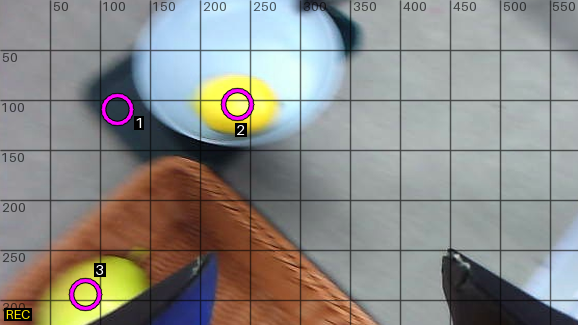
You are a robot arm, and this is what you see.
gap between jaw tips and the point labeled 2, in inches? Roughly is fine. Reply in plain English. 13 inches away.
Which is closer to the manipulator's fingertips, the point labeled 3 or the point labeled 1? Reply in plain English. Pretty sure it's the point labeled 3.
